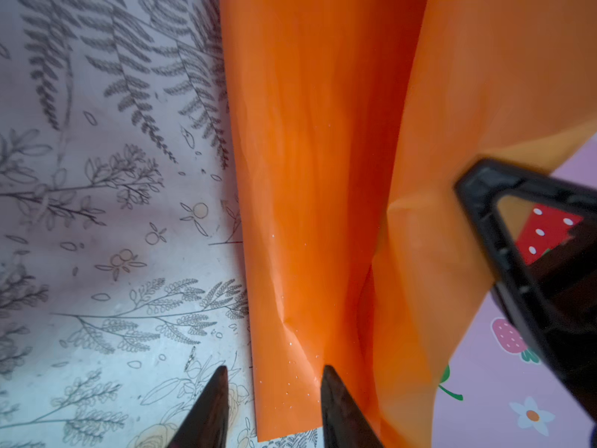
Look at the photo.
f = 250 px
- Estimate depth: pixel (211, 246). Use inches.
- 5.4in.
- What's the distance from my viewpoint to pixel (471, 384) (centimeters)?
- 59.8cm.
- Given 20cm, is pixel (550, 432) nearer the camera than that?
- No.
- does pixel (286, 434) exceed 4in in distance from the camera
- Yes.
